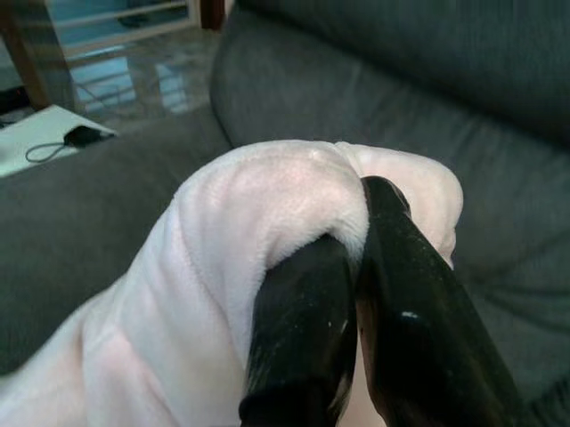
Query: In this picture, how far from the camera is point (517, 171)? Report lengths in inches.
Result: 16 inches.
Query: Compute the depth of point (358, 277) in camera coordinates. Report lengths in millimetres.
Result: 66 millimetres.
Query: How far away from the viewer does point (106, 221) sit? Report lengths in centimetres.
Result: 48 centimetres.
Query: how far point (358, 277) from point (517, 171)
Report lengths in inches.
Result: 16 inches.
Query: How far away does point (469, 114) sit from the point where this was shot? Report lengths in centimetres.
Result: 41 centimetres.
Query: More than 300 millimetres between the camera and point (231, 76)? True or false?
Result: True.
